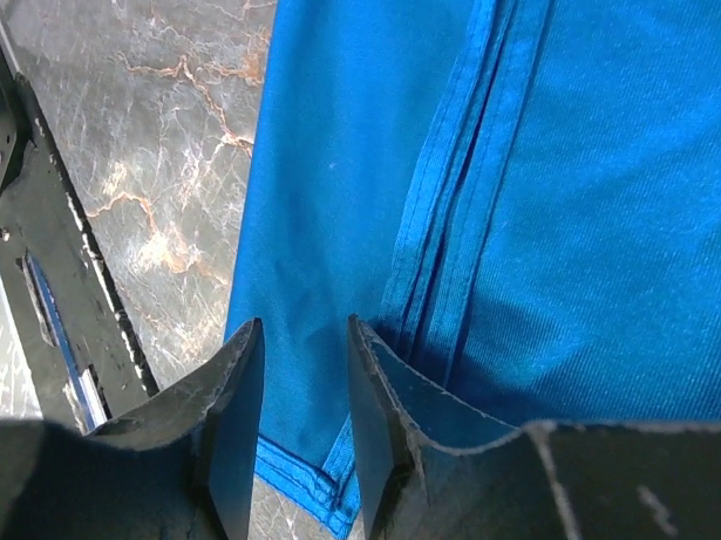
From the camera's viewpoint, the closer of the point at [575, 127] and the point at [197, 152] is the point at [575, 127].
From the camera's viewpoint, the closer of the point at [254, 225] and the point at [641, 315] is the point at [641, 315].
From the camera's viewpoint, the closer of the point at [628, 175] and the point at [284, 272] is the point at [628, 175].
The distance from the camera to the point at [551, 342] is 0.122 m.
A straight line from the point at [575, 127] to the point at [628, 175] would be 0.016 m long.
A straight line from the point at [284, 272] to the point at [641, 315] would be 0.100 m long.
